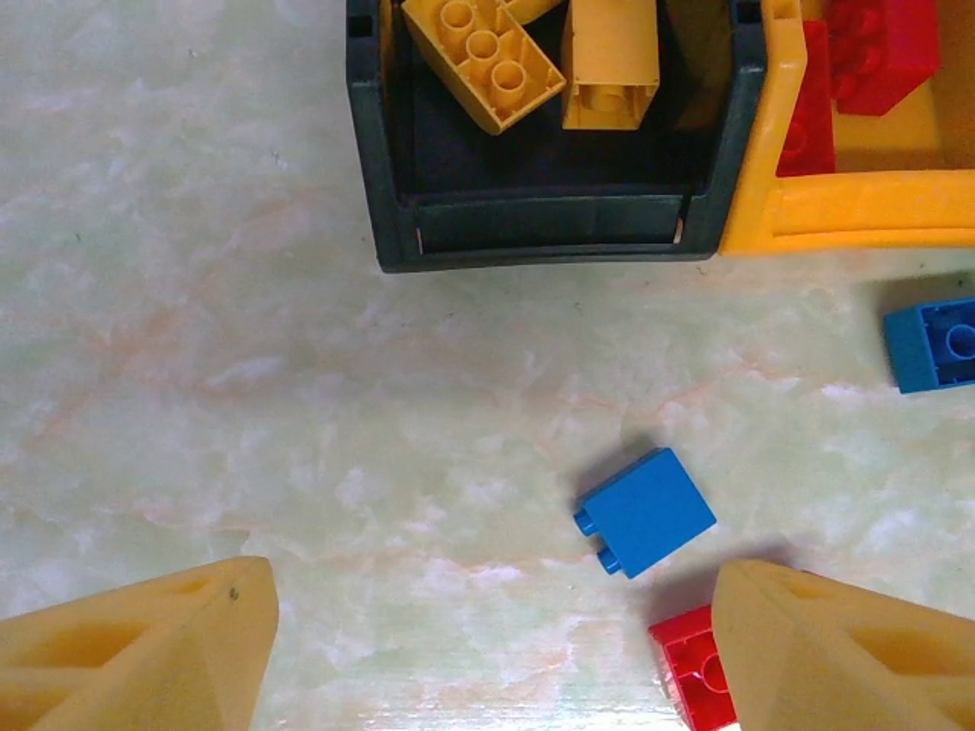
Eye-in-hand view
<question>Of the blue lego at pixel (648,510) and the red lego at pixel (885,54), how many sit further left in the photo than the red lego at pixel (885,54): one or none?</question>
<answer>One</answer>
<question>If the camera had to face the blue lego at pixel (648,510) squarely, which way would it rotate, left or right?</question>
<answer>Right</answer>
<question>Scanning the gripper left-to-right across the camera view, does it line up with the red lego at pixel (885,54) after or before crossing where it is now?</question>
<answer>After</answer>
